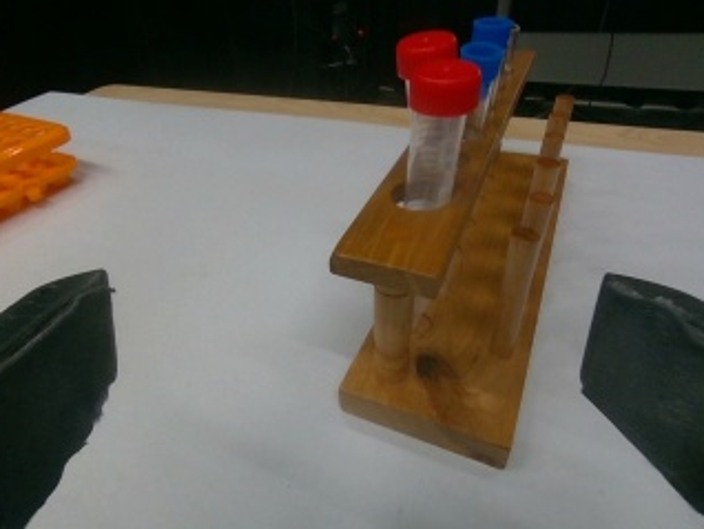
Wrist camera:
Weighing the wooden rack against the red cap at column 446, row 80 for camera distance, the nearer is the red cap.
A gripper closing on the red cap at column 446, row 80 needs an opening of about 2.0 cm.
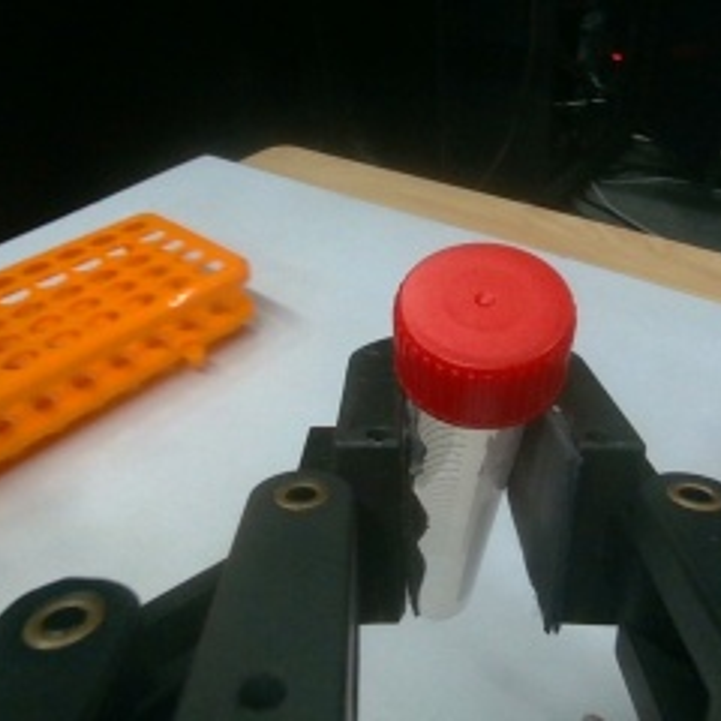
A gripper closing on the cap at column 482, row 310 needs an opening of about 2.1 cm.
